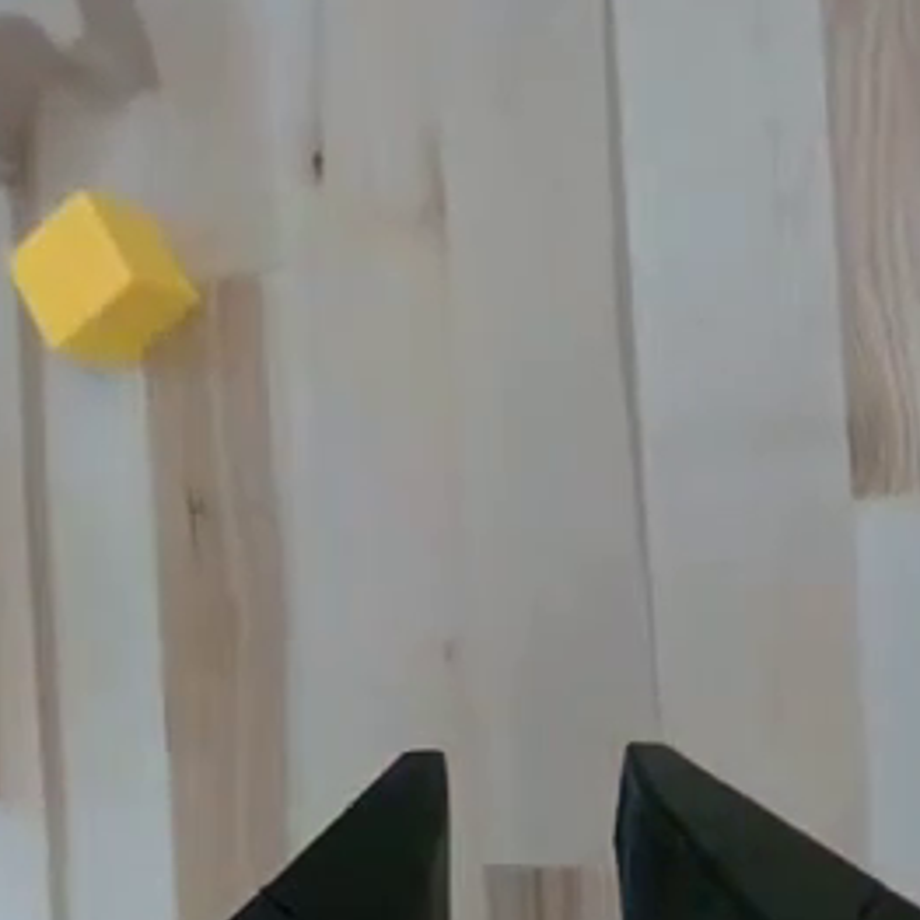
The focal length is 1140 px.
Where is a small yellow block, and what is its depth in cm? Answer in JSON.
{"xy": [103, 281], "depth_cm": 27.8}
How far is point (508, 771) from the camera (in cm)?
26.9
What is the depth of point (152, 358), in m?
0.307
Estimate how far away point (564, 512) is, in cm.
26.3
